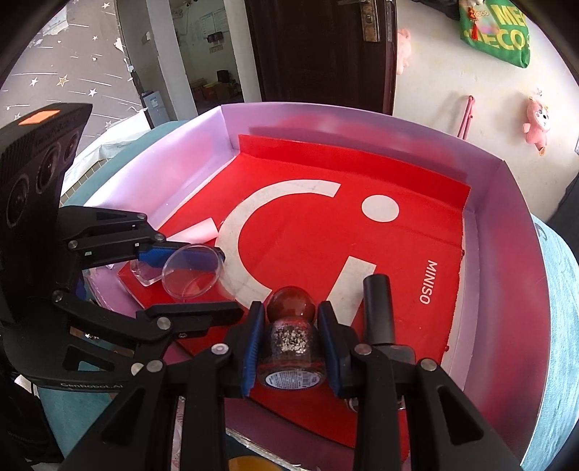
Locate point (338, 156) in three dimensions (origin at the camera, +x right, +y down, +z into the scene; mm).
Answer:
(46, -89, 193)

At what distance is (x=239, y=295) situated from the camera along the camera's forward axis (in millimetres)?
142

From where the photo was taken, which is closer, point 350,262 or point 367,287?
point 367,287

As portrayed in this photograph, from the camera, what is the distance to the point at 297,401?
0.10 m

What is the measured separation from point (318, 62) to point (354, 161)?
0.84m

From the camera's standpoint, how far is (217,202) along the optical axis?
0.668ft

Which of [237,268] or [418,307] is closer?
[418,307]

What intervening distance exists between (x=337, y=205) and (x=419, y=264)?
0.274 ft

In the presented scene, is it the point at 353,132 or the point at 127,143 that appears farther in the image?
the point at 127,143

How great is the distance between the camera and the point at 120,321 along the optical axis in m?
0.07

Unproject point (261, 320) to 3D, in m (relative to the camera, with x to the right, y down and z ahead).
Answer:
(-0.014, 0.034, 0.104)

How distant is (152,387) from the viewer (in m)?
0.05

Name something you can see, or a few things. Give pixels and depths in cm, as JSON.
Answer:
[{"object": "small glitter bottle", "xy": [291, 348], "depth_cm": 8.9}, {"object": "black tube", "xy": [378, 308], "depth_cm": 10.8}]

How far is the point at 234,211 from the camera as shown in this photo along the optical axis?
19.3 cm

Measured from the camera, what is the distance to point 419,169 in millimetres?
159

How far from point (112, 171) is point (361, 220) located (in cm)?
49.4

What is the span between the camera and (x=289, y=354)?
87 millimetres

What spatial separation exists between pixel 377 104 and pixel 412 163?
0.69 m
